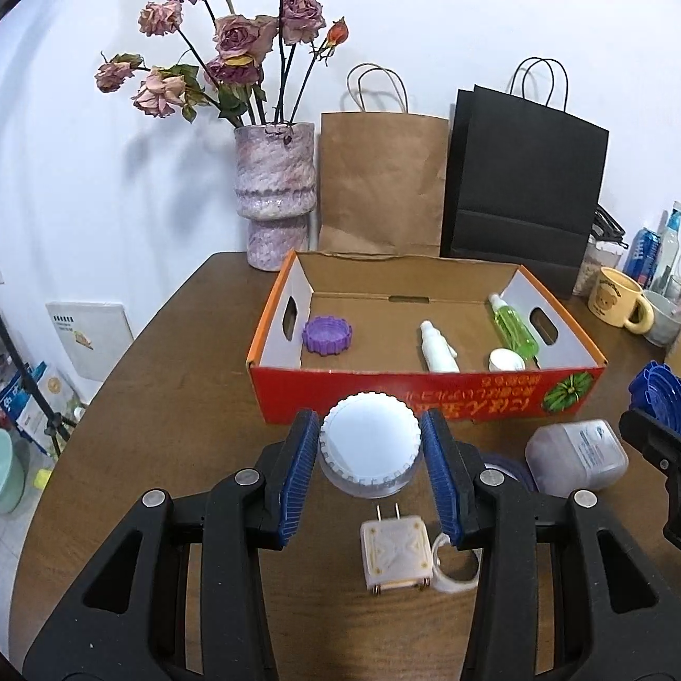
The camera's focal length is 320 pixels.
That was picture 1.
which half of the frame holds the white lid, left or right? Right.
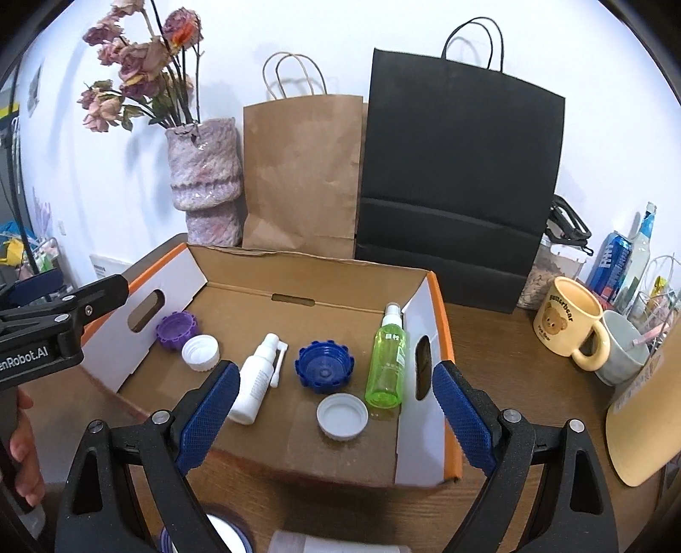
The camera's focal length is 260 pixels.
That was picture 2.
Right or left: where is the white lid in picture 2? Left.
